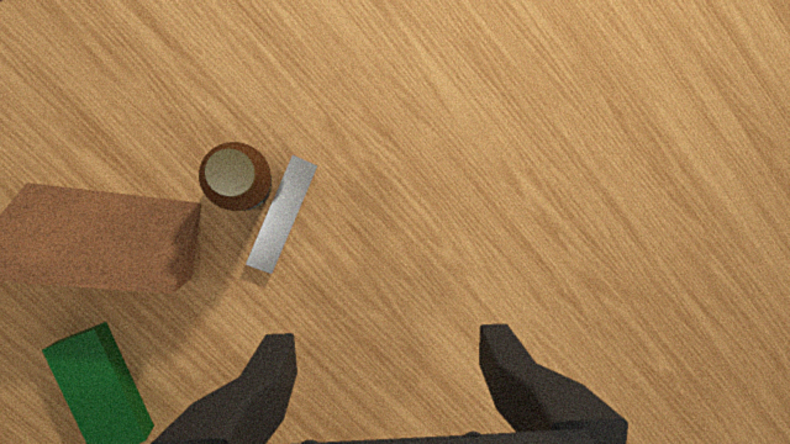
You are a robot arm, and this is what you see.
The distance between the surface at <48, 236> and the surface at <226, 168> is 0.162 meters.
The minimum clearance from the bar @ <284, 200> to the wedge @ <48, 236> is 0.044 meters.
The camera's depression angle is 76 deg.
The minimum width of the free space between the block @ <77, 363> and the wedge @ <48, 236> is 0.043 meters.
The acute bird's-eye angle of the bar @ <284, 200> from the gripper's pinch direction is 65 deg.
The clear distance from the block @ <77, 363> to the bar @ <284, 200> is 0.123 meters.
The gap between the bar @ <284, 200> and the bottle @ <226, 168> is 0.005 meters.
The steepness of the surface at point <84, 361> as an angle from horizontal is 0 deg.
